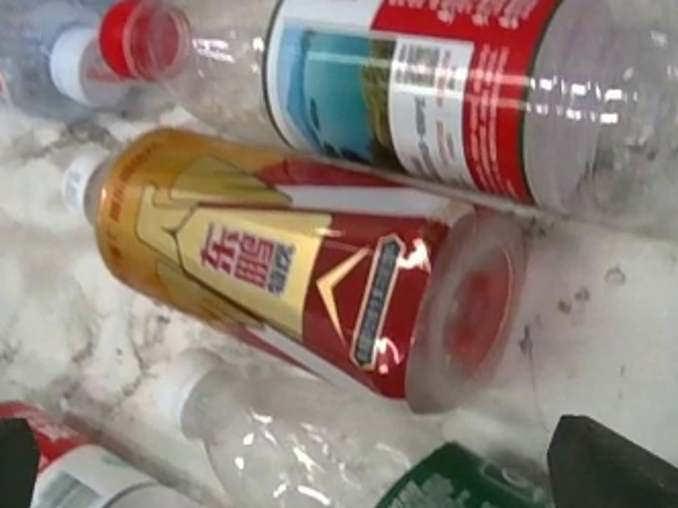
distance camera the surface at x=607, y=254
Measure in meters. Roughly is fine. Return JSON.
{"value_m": 0.28}
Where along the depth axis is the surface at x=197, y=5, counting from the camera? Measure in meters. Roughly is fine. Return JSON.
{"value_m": 0.33}
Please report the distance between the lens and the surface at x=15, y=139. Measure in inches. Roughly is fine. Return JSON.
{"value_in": 18}
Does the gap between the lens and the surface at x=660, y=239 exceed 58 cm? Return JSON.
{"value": false}
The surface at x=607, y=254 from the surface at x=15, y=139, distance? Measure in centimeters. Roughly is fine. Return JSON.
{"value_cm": 30}
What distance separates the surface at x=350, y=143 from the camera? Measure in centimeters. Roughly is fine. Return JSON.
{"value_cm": 28}
